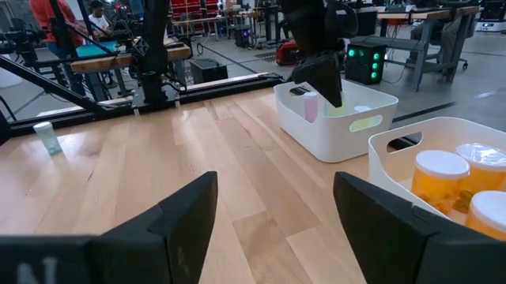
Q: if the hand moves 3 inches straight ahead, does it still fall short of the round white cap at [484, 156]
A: Yes
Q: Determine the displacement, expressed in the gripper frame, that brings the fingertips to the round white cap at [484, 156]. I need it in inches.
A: right 9.0, down 1.9 and forward 5.7
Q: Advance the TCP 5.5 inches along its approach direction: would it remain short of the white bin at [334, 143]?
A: Yes
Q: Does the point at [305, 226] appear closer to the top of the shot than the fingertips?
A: No
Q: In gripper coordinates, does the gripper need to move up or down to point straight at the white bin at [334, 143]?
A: down
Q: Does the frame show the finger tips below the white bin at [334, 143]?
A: Yes
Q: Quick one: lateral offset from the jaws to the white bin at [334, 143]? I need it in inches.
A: right 4.3
